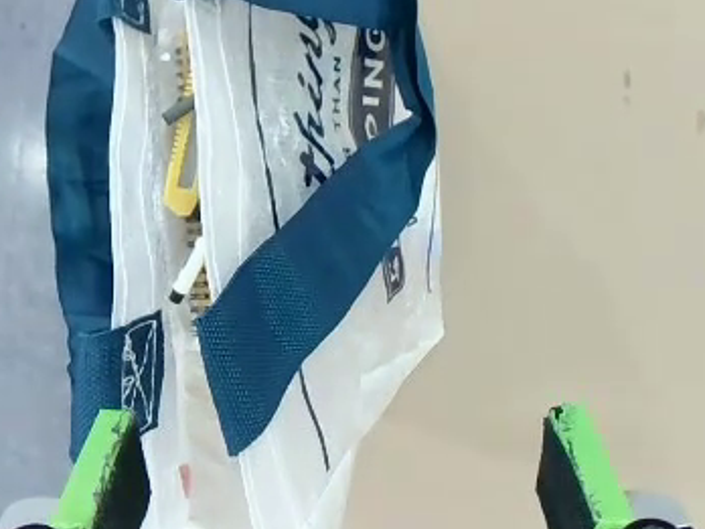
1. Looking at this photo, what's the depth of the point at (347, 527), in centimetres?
about 49.9 centimetres
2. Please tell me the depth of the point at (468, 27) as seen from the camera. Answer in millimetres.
about 441 millimetres
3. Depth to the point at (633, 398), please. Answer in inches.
about 18.5 inches
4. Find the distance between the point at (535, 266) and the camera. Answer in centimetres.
about 46.0 centimetres
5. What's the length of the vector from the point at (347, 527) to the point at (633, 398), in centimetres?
about 21.6 centimetres
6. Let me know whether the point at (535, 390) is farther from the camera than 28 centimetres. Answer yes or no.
yes
